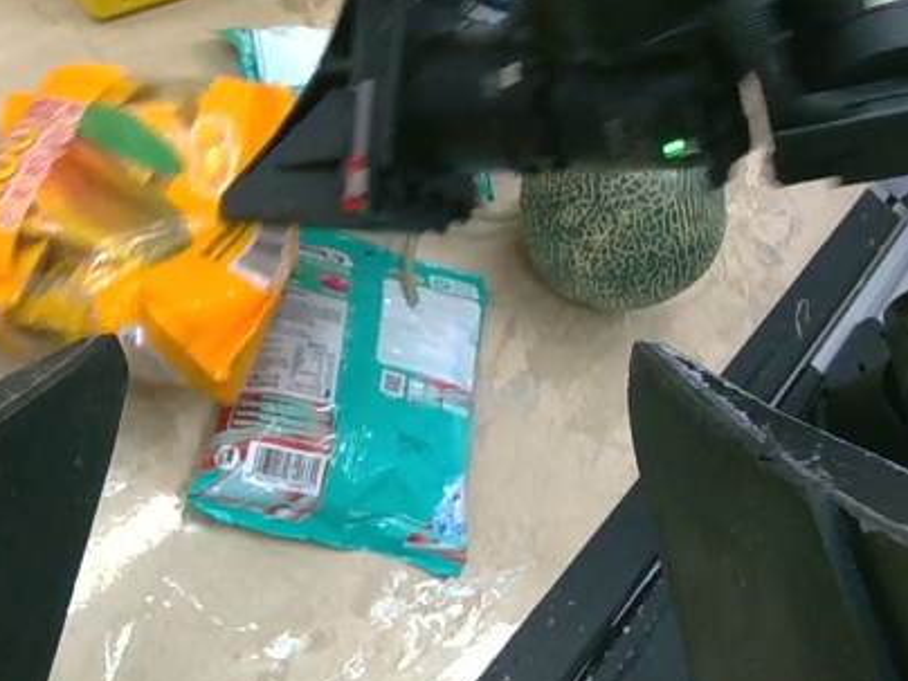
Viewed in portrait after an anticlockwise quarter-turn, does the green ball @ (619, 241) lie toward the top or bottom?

top

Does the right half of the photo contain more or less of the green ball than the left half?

more

